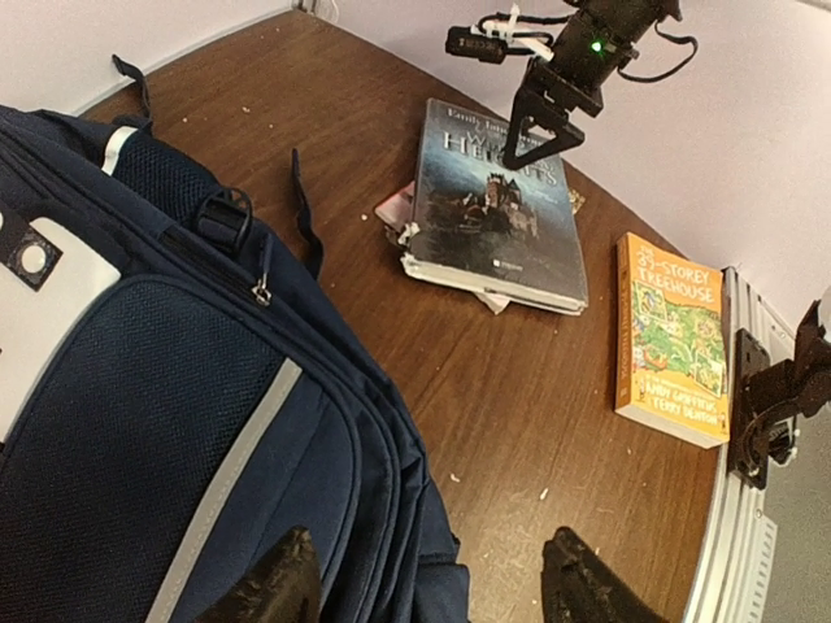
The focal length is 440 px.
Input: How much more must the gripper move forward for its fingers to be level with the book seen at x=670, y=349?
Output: Roughly 258 millimeters
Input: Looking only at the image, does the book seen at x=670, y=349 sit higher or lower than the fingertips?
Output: Higher
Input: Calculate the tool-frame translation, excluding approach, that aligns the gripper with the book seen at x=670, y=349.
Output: Right: 221 millimeters, down: 83 millimeters
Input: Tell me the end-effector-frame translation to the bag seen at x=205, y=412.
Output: Left: 99 millimeters, down: 20 millimeters, forward: 78 millimeters
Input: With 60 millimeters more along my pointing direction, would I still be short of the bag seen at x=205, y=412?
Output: Yes
